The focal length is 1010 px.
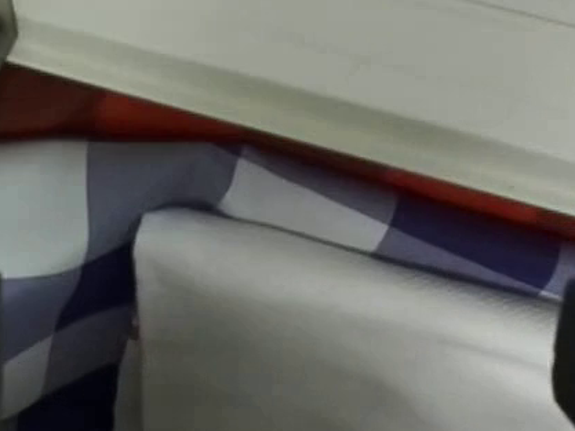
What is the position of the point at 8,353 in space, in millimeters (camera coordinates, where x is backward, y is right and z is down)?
(-306, -86, 43)

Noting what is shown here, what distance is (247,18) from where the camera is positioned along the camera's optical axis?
0.266m

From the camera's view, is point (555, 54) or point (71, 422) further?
point (71, 422)

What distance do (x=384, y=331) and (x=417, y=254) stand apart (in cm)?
2.4

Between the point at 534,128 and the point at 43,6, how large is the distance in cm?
12.6

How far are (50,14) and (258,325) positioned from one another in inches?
4.52

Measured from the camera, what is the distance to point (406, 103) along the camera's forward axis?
0.259 metres

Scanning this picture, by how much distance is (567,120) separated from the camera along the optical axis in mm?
266

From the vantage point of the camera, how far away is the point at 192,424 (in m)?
0.349

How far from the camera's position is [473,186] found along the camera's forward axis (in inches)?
10.23

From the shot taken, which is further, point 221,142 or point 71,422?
point 71,422

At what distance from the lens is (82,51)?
10.02 inches

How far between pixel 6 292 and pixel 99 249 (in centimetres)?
3.1

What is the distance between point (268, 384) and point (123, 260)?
0.204 feet

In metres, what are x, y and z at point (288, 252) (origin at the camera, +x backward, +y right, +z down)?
(-0.301, 0.000, 0.011)

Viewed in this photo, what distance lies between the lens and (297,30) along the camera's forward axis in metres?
0.267

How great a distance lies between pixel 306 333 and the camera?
0.309 metres

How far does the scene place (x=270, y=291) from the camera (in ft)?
0.986

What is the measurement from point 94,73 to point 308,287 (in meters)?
0.090

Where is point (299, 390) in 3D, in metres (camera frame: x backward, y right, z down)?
(-0.326, 0.003, 0.055)
